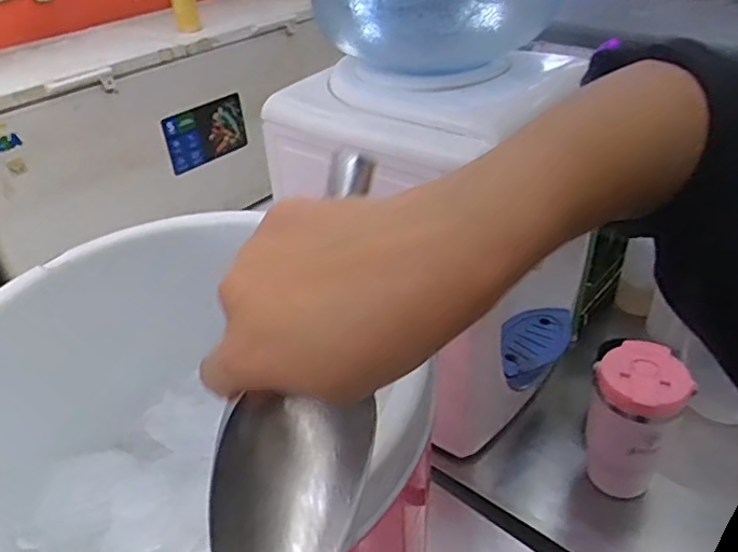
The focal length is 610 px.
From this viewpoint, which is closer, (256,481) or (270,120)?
(256,481)

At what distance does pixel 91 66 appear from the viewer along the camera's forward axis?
2362mm

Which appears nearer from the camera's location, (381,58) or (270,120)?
(381,58)

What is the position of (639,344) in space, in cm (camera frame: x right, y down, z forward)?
(30.8, 7.8, 69.1)

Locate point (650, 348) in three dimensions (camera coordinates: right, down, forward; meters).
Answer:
(0.318, 0.083, 0.688)

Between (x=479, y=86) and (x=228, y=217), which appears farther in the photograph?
(x=479, y=86)

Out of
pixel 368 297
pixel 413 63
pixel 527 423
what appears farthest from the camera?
pixel 527 423

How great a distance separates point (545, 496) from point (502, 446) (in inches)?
3.05

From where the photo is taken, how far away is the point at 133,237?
50.9 centimetres

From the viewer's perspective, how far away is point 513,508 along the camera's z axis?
0.732 m

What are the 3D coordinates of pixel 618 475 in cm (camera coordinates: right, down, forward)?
(28.7, 23.0, 69.8)

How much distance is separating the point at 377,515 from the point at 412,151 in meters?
0.360

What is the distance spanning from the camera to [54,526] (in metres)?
0.430

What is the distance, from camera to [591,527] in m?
0.715

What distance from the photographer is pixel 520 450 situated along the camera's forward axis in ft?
2.563

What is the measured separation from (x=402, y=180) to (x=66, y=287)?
1.047 feet

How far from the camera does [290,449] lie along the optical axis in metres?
0.271

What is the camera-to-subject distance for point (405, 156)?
23.09 inches

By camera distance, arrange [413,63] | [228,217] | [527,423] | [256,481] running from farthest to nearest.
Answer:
1. [527,423]
2. [413,63]
3. [228,217]
4. [256,481]

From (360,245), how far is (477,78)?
19.58 inches

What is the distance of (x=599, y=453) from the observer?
731 mm

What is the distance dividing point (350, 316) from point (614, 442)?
0.604 m

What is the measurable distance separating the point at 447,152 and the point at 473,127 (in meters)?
0.037
